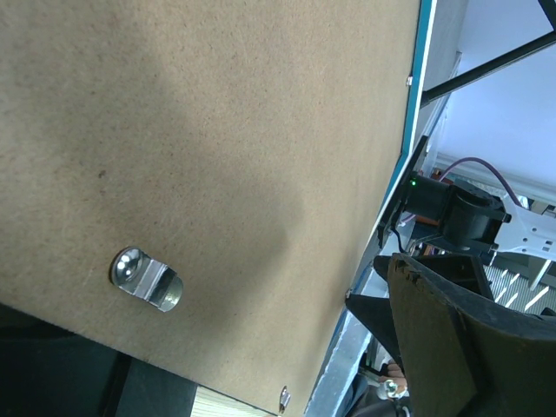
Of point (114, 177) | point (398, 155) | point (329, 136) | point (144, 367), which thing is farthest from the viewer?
point (398, 155)

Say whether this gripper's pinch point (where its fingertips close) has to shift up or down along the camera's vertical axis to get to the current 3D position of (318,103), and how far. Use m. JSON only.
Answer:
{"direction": "up", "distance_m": 0.062}

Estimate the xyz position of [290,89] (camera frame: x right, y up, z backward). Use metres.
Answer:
(0.004, 0.039, -0.125)

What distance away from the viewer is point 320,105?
0.507 ft

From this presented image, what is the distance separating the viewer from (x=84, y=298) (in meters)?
0.069

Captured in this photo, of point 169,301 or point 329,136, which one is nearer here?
point 169,301

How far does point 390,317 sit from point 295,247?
0.205 meters

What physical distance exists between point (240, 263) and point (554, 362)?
0.094 metres

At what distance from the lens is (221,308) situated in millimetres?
123

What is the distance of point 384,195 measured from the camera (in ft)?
1.365

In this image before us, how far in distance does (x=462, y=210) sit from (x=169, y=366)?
50.7 cm

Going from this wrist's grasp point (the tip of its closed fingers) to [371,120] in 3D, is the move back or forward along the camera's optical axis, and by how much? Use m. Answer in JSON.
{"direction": "forward", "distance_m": 0.100}

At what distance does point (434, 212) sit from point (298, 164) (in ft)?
1.515

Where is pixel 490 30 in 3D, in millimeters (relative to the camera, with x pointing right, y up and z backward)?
(376, 315, -632)

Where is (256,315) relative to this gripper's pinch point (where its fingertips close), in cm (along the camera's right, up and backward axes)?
(-1.7, -2.6, -0.8)

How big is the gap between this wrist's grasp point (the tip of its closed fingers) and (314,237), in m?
0.057

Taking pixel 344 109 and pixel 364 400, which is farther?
pixel 364 400

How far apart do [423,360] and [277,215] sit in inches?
2.86

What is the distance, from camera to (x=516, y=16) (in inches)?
23.29

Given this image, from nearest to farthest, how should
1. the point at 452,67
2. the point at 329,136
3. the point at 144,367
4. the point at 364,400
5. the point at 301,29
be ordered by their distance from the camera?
the point at 144,367
the point at 301,29
the point at 329,136
the point at 452,67
the point at 364,400

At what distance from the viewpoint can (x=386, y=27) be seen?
0.220 m

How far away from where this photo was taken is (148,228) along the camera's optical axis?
0.080 meters

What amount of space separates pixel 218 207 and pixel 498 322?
0.238ft

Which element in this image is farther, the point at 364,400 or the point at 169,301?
the point at 364,400

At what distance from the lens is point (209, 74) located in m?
0.083

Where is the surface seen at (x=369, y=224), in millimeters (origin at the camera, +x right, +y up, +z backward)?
(94, -16, -378)

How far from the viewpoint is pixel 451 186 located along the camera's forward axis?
53.8 cm
